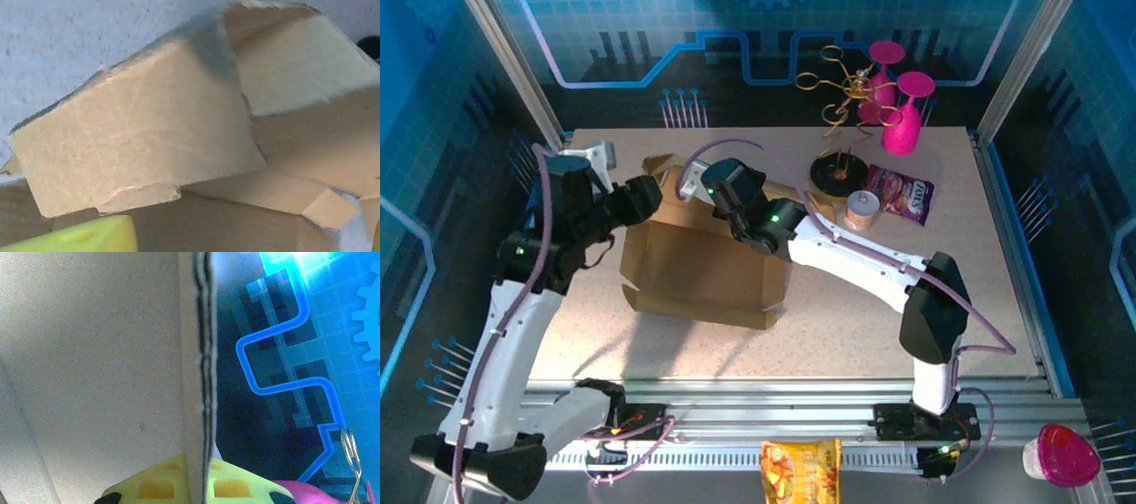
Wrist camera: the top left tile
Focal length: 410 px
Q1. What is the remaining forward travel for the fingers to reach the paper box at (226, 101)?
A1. 4.4 cm.

